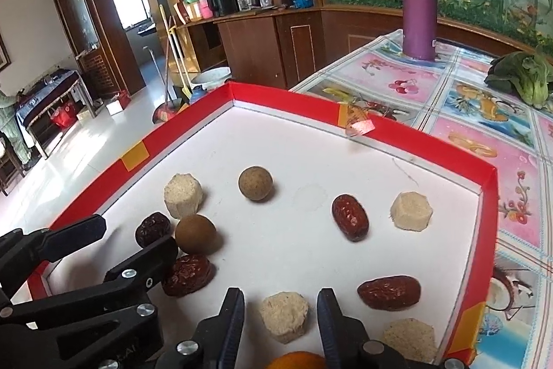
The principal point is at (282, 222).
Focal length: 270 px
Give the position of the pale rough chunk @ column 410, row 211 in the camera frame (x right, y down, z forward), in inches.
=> (3.0, -0.3, 5.9)
